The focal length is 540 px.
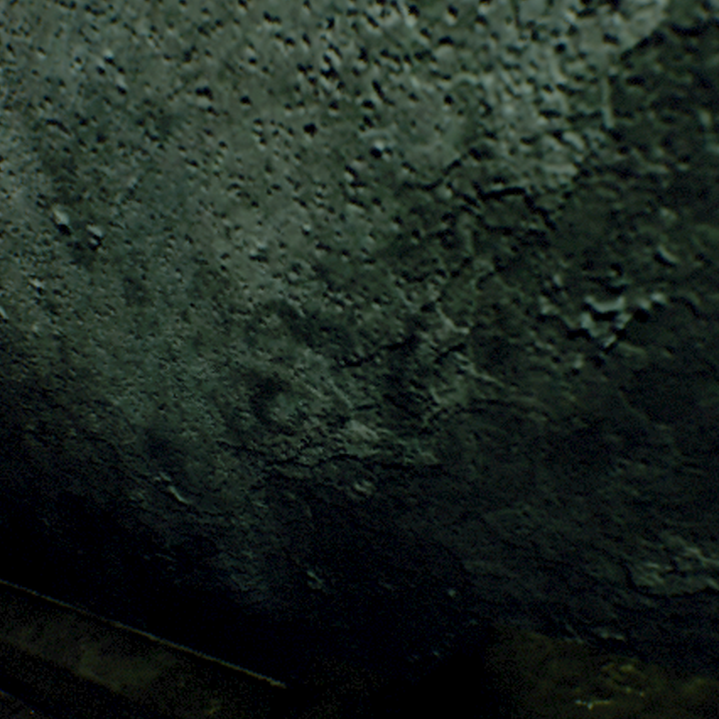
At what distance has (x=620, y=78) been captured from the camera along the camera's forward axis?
36 cm

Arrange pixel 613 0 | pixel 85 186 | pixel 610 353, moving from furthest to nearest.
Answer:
pixel 85 186 → pixel 610 353 → pixel 613 0

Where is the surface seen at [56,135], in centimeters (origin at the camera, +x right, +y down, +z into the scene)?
(-30, -22, 53)

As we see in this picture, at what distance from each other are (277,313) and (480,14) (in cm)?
28

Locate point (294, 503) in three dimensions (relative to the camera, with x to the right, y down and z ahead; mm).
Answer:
(-81, 177, 640)

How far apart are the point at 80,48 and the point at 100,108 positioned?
0.05 m

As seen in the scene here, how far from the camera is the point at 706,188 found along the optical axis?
37cm

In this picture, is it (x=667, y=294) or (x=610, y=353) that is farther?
(x=610, y=353)

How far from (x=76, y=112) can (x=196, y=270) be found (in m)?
0.18

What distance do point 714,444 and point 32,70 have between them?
0.68m

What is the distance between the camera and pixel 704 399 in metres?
0.42

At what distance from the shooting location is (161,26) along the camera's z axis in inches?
17.6

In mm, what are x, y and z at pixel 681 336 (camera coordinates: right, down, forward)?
(228, -14, 411)

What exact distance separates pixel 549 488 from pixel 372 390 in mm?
185

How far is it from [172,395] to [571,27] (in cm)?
51

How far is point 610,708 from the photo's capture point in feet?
1.67

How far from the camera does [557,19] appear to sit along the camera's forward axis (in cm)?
36

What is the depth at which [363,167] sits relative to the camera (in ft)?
1.44

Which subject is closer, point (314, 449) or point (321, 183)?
point (321, 183)

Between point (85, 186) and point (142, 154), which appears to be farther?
point (85, 186)

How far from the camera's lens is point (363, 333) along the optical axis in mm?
503

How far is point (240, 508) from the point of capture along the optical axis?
0.68 metres

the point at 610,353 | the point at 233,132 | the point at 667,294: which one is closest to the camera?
the point at 667,294
